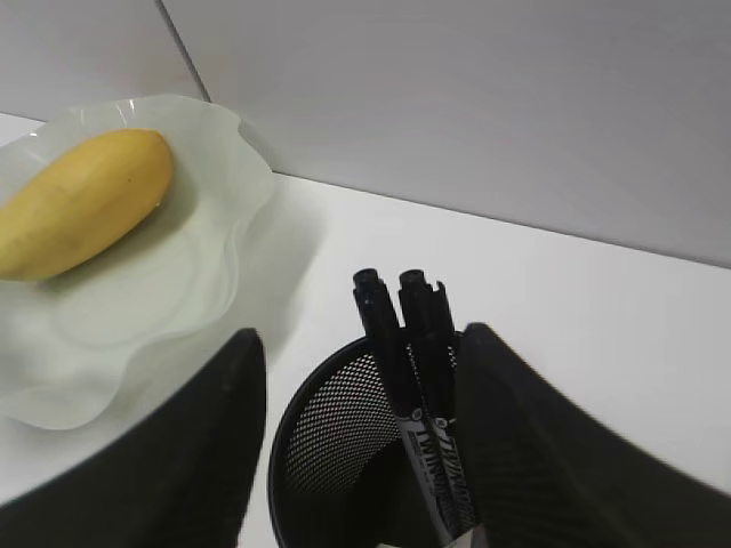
the plate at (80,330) left-right offset from the gripper axis:
left by 160 millimeters
the pen holder at (344,490) separation from fingertips:
110 millimeters
remaining stroke from the gripper tips to the plate:
183 millimeters
